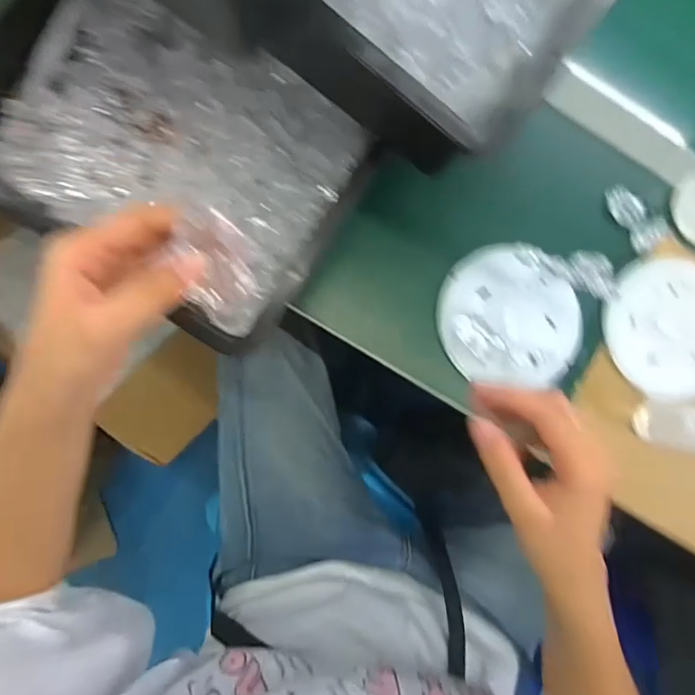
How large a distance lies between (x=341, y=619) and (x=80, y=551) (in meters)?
0.91

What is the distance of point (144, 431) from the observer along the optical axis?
2.946 feet

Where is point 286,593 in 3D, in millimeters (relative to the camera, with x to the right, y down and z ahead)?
(-62, 252, 517)

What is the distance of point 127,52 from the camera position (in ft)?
1.30

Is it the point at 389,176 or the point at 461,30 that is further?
the point at 389,176

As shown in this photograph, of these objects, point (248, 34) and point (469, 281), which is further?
point (469, 281)

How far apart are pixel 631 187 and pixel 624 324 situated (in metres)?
0.13

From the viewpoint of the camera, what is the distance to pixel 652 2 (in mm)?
666

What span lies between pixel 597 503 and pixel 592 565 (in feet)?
0.16

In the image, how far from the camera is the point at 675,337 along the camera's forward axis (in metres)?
0.46

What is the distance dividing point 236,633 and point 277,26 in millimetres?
508

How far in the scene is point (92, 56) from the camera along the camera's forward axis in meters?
0.39

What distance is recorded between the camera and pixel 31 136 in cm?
37.2

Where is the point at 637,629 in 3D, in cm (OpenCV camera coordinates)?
(45.2, 43.8, 77.1)

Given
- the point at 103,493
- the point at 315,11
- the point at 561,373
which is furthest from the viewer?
the point at 103,493

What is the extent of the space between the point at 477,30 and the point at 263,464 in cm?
44.9

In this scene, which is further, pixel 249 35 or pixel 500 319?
pixel 500 319

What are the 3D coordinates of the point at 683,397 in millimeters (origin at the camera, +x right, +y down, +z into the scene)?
(311, 46, 449)

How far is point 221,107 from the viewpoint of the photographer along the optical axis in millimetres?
404

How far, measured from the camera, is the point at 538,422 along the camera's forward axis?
0.27 metres

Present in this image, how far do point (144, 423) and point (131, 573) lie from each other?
0.53 meters

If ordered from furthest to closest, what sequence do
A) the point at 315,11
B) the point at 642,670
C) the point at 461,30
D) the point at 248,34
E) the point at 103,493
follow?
the point at 103,493
the point at 642,670
the point at 461,30
the point at 315,11
the point at 248,34

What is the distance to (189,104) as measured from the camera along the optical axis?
40.1 cm
